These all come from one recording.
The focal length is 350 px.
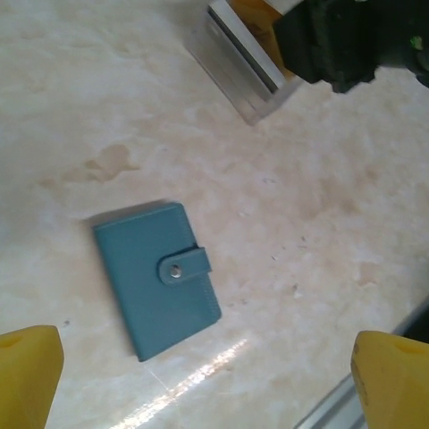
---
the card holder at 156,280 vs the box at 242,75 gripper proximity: the card holder
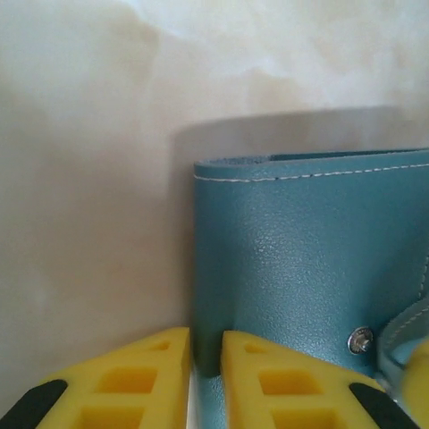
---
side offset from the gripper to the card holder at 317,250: right: 2.8 cm
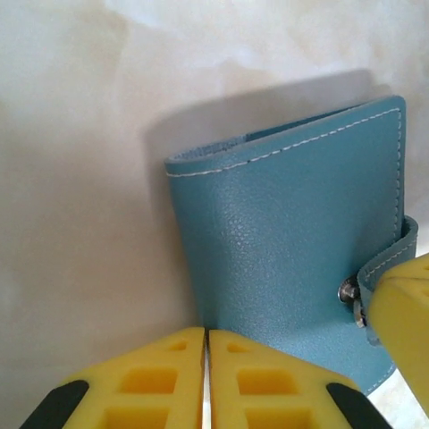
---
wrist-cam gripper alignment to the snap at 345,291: right: 4.1 cm, up: 0.6 cm
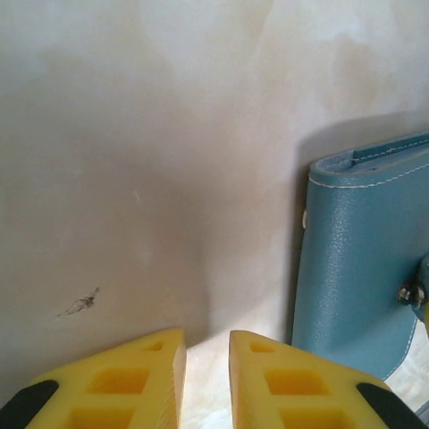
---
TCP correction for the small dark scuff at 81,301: left: 2.6 cm, up: 2.4 cm
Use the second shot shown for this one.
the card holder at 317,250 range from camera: 9.0 cm
